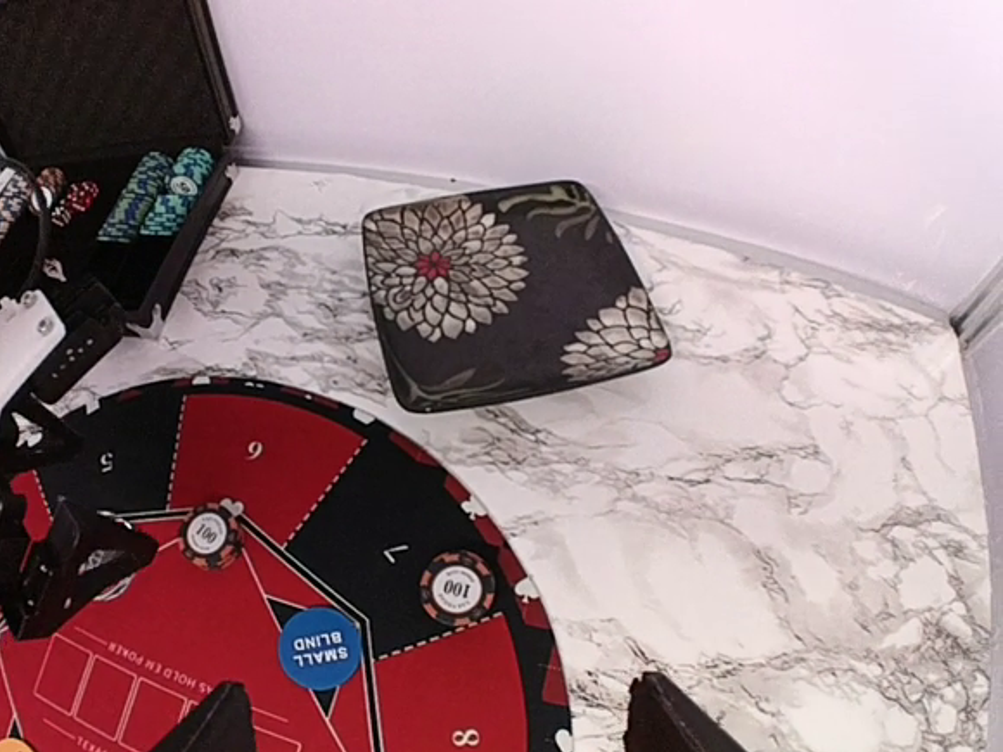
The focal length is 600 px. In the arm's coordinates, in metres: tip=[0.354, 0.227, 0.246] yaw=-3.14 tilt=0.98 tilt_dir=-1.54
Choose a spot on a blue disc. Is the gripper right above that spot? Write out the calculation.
Blue disc: at (320, 640)
Spot straight below the gripper: (457, 722)
Offset right in the picture ~ -0.076 m
Offset up in the picture ~ 0.046 m
Picture right, in the arm's axes = (cos(yaw), sin(yaw)) = (cos(-3.14), sin(-3.14)) = (-1.000, -0.002)
Picture up, in the arm's axes = (-sin(yaw), cos(yaw)) = (0.002, -1.000)
Move = offset right * picture right + offset up * picture up = -0.076 * (-1.000, -0.002) + 0.046 * (0.002, -1.000) = (0.076, -0.046) m
Target = tip + move = (0.354, 0.227) + (0.076, -0.046) = (0.430, 0.181) m
Length of the move = sqrt(0.076**2 + (-0.046)**2) = 0.089 m
Lined up (within 0.02 m)? 0.089 >= 0.02, so no
